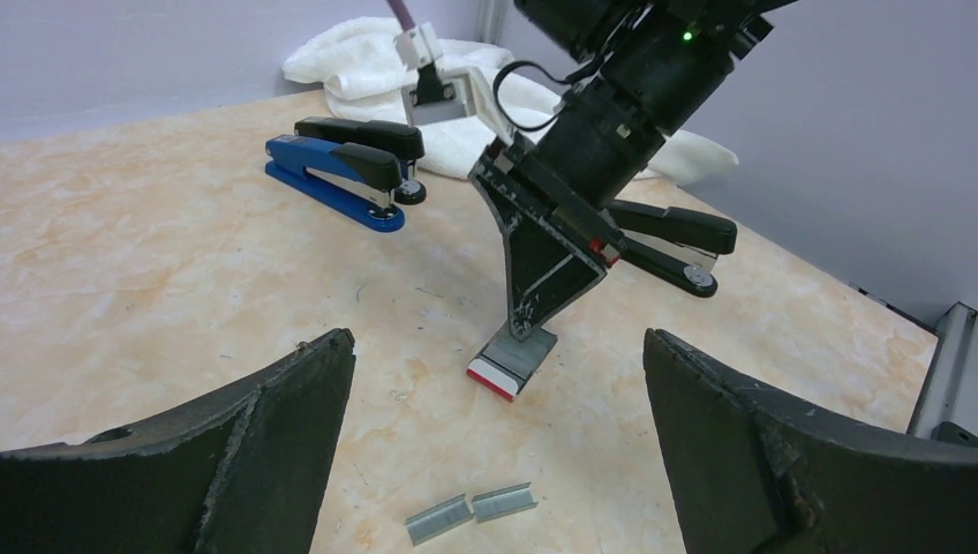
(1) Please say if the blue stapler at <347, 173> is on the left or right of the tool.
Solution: left
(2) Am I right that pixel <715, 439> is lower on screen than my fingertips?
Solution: yes
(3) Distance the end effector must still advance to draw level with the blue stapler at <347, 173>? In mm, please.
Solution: 274
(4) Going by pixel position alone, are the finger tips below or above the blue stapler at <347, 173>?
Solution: below
